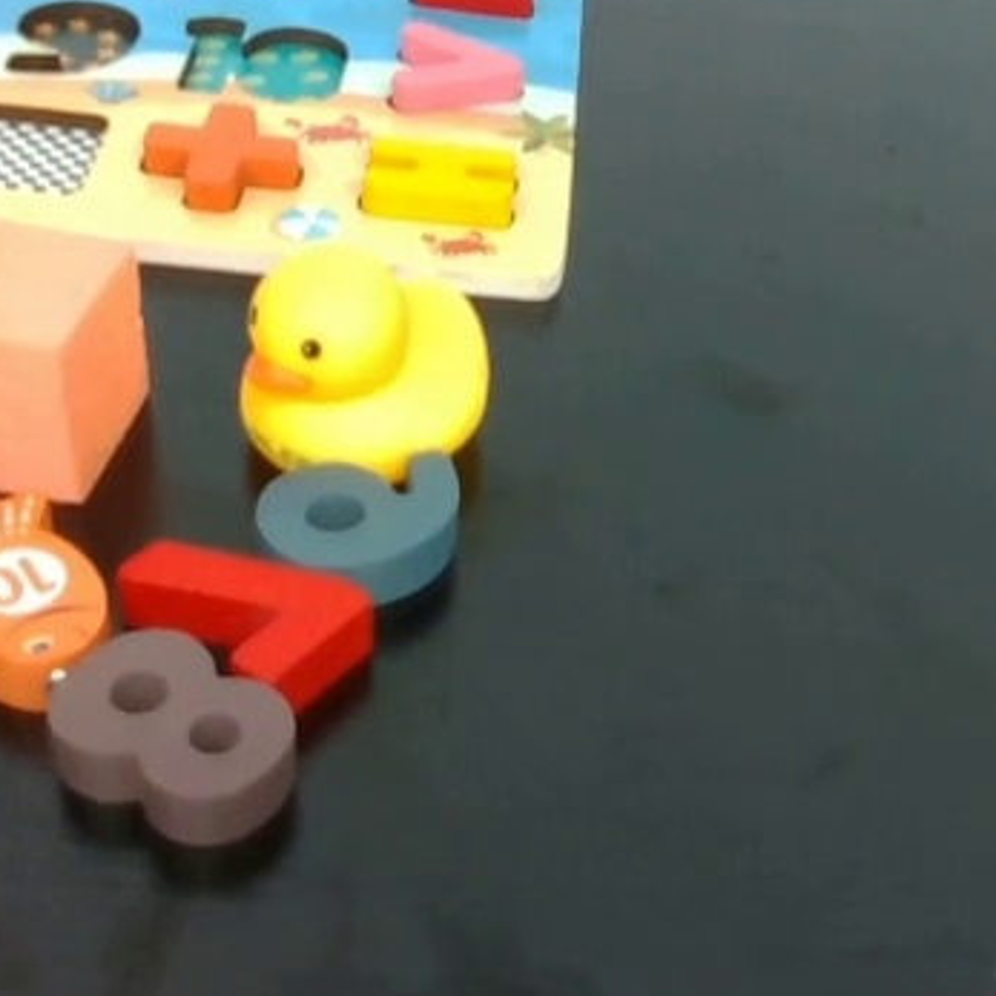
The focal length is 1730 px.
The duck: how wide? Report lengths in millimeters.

40 mm.

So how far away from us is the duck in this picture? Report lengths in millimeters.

269 mm.

